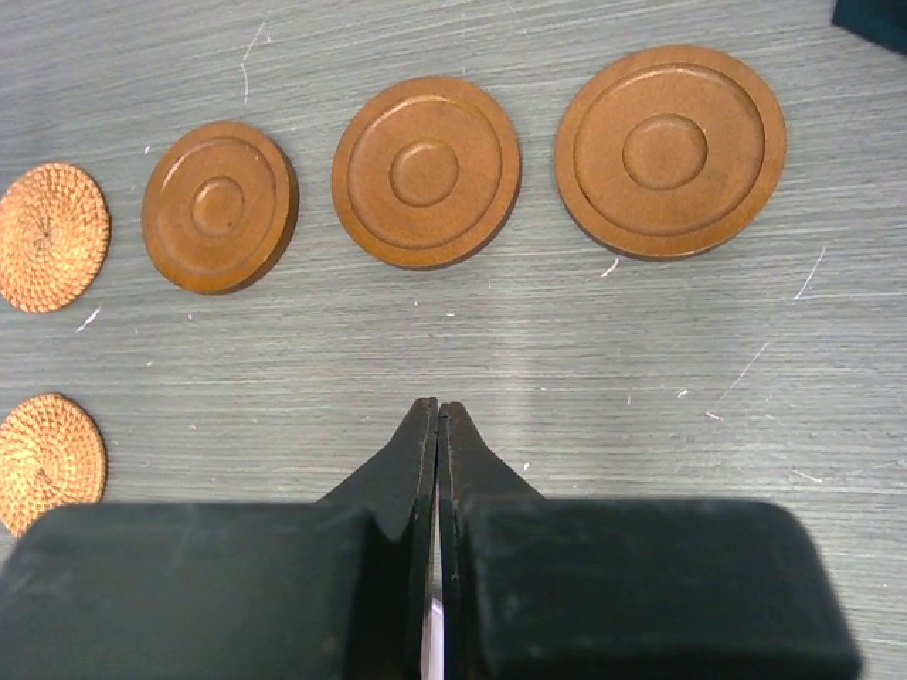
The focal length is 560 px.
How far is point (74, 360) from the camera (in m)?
0.377
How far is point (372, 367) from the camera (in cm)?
31.9
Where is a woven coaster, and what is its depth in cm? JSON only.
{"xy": [54, 220], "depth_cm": 38.7}
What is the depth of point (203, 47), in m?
0.372
